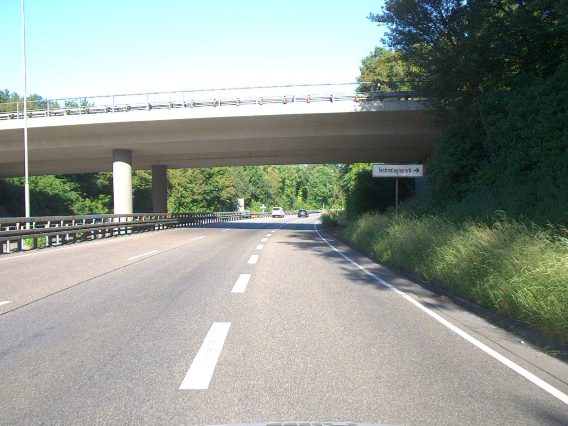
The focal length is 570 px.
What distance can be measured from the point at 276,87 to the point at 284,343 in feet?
84.9

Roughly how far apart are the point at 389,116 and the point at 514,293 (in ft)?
81.6

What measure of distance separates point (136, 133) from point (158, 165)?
12.0m

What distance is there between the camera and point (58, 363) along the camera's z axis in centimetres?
576

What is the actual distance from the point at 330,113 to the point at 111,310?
939 inches

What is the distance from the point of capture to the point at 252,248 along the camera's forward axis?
23187 mm

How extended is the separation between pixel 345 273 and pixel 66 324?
7872mm

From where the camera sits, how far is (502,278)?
839 centimetres

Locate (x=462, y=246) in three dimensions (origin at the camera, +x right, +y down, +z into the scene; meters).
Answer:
(3.36, 0.60, 10.81)

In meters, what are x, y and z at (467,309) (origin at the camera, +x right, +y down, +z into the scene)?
(2.99, 1.50, 9.37)

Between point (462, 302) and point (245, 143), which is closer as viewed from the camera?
point (462, 302)

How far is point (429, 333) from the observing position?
7.41 m

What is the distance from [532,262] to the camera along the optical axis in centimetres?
773

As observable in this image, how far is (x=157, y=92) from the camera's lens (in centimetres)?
3218

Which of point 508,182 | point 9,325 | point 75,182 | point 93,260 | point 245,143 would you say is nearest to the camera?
point 9,325

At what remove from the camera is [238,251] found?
21.1m

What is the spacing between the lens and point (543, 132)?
17.3 meters

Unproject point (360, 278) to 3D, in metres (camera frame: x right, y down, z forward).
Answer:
(1.77, 1.44, 13.33)

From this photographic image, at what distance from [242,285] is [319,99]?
22.0m

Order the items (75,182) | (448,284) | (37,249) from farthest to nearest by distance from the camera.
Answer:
(75,182), (37,249), (448,284)

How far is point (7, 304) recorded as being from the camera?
9195 millimetres

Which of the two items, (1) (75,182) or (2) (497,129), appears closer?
(2) (497,129)

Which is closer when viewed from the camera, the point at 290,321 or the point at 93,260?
the point at 290,321
